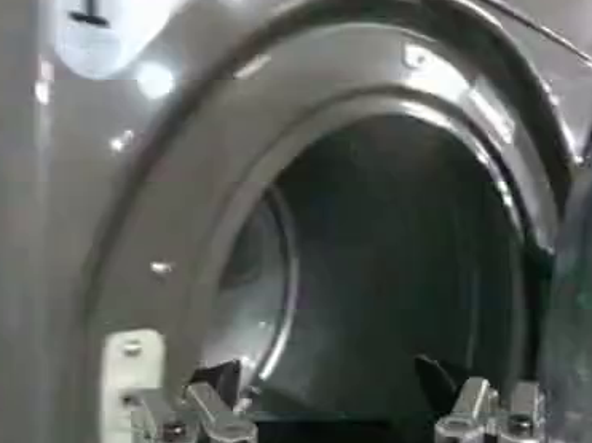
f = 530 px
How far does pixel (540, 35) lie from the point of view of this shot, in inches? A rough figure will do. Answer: 21 inches
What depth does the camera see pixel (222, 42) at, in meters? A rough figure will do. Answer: 0.32 meters
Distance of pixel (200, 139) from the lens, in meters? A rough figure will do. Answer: 0.31 meters
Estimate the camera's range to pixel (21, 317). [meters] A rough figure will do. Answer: 0.26 meters
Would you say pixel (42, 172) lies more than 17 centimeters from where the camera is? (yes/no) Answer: yes
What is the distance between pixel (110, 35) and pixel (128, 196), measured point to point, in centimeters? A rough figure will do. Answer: 8 centimeters
